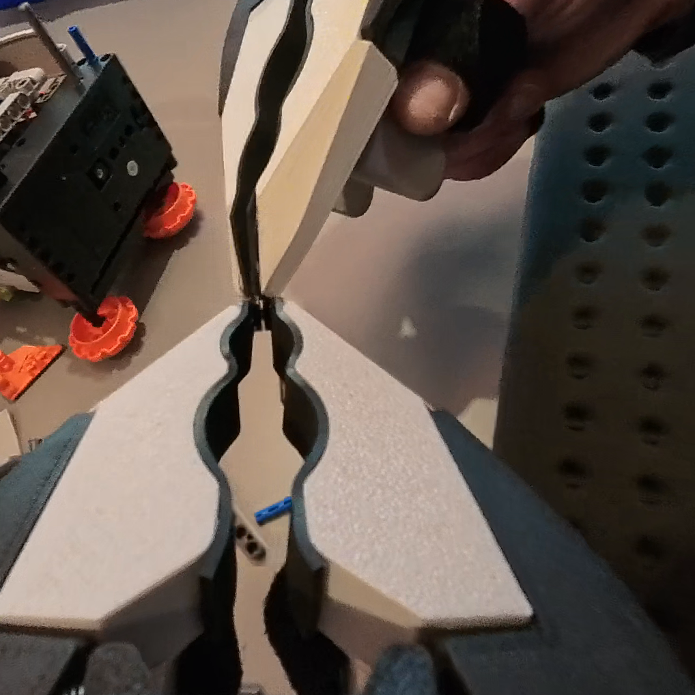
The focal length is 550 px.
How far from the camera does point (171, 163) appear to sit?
0.298 meters

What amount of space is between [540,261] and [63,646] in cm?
24.0

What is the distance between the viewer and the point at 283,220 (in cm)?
14.1

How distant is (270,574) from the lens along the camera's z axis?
8.63 inches

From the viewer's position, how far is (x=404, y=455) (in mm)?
87

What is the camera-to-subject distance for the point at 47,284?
24.1 centimetres

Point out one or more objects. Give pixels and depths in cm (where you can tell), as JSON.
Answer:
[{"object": "orange plate", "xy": [22, 366], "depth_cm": 27.8}, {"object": "small black peg", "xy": [257, 313]}, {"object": "bench", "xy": [390, 248], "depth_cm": 29.0}, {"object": "black-and-grey brick vehicle", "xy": [64, 191], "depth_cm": 23.1}]

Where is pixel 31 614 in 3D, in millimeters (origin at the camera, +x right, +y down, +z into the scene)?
(-37, 31, 58)

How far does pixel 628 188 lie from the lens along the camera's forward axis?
0.264 meters

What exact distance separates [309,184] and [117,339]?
0.559ft

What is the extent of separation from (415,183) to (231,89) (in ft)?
0.216

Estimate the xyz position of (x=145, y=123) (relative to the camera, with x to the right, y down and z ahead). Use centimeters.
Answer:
(-10.6, -11.5, 27.2)

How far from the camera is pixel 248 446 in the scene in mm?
246

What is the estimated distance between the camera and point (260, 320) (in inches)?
5.55
